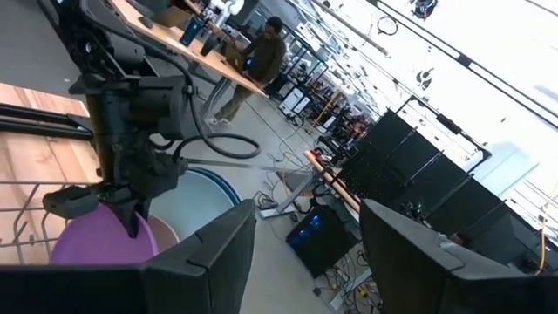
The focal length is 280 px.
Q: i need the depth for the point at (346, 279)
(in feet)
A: The camera is 8.9 feet from the point at (346, 279).
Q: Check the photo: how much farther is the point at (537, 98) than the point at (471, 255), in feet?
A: Roughly 7.9 feet.
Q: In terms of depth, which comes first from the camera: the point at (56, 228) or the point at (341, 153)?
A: The point at (56, 228) is closest.
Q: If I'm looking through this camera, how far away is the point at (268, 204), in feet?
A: 9.8 feet.
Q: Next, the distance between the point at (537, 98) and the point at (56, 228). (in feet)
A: approx 11.1 feet
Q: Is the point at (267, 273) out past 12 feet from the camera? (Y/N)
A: N
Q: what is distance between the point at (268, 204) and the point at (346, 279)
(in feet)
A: It comes to 3.5 feet.
